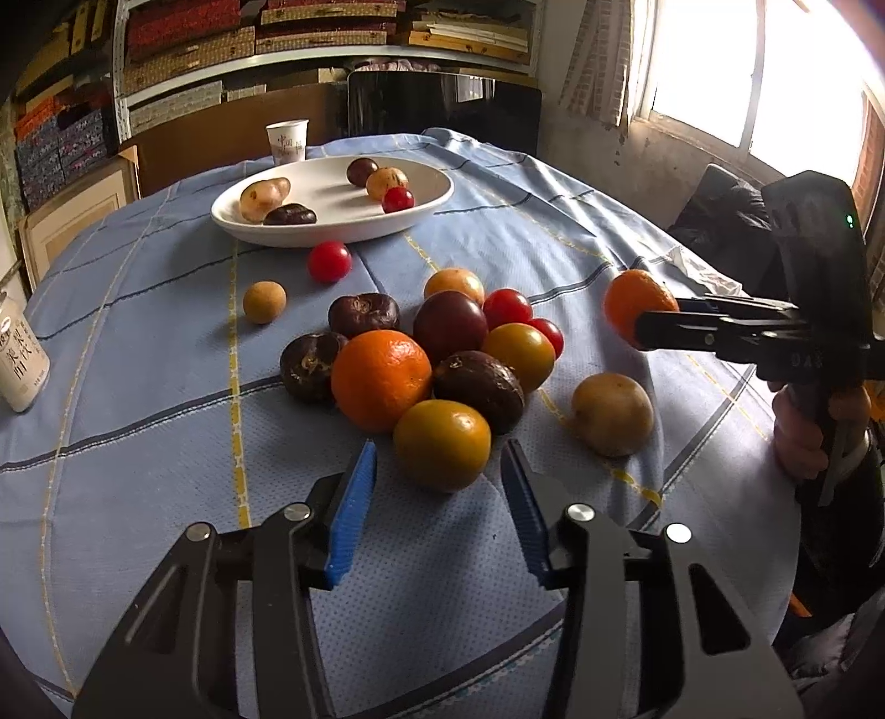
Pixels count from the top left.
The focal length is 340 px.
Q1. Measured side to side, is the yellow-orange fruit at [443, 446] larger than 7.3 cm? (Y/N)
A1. N

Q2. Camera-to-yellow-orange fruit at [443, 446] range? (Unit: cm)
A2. Somewhere near 11.5 cm.

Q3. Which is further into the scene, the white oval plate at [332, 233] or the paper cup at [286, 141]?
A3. The paper cup.

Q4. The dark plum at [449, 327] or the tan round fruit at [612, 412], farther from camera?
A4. The dark plum, it's more distant.

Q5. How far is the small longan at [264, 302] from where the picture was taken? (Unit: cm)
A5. Depth: 19.1 cm.

